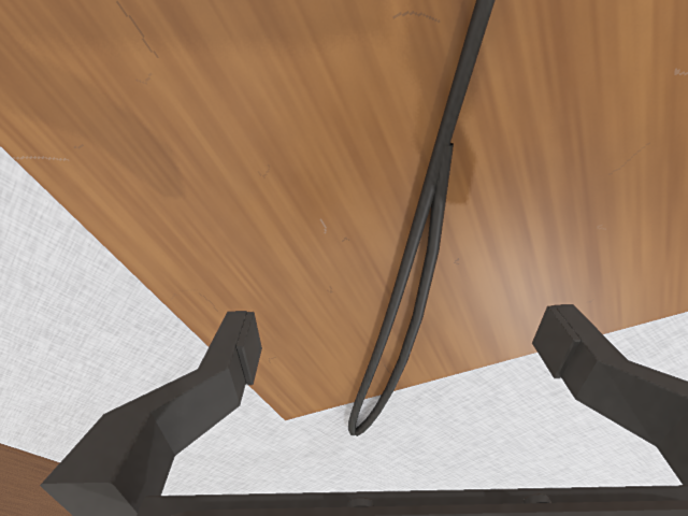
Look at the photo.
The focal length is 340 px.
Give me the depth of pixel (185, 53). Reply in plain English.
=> Measured from the camera, pixel (185, 53) is 113 mm away.
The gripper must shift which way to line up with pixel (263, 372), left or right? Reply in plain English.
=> Horizontally, pixel (263, 372) is offset from the gripper to the left.
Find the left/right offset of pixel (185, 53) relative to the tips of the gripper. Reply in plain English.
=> I need to move sideways to line up with pixel (185, 53), and the move is 72 mm to the left.
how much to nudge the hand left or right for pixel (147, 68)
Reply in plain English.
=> The side offset from the fingertips to pixel (147, 68) works out to 86 mm to the left.
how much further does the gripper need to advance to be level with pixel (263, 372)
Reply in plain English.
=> Depth-wise, along the approach, pixel (263, 372) lies in front of the fingers by 46 mm.
